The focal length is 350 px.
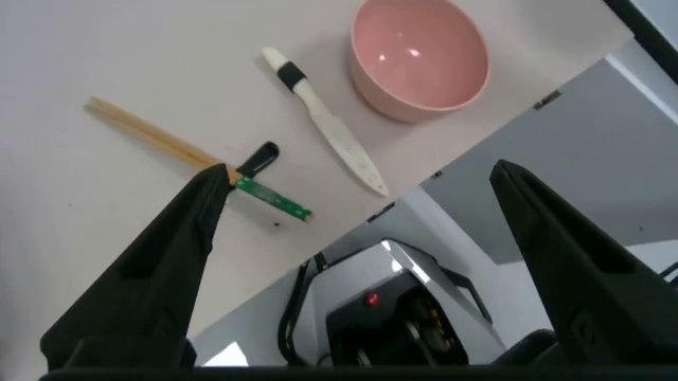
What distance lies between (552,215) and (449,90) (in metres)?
0.32

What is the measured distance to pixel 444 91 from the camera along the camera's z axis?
393mm

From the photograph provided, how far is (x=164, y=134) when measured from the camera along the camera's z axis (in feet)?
1.09

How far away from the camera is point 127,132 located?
1.104ft

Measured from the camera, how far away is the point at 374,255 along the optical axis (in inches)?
43.95

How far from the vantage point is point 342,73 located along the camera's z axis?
40.6 cm

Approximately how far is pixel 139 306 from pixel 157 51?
378mm

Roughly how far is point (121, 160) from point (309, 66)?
0.722 ft

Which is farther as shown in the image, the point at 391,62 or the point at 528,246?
the point at 391,62

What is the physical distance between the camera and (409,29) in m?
0.40

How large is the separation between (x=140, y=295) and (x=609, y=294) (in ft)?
0.33

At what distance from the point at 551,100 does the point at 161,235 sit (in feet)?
2.40

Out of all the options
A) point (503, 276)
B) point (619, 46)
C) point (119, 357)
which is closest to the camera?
point (119, 357)

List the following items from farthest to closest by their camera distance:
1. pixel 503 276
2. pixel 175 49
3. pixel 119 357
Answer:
1. pixel 503 276
2. pixel 175 49
3. pixel 119 357

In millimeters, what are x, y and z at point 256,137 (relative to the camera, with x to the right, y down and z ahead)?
(-81, -61, 361)

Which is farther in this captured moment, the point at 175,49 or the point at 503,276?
the point at 503,276

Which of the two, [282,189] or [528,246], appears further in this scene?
[282,189]

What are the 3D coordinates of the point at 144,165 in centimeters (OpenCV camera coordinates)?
(-18.1, -2.8, 33.1)

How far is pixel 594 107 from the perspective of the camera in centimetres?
60.7

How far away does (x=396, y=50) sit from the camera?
16.51 inches

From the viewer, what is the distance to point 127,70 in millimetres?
357

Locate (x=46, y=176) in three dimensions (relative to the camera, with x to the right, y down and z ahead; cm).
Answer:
(-25.9, -1.7, 31.1)

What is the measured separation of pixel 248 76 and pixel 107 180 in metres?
0.17
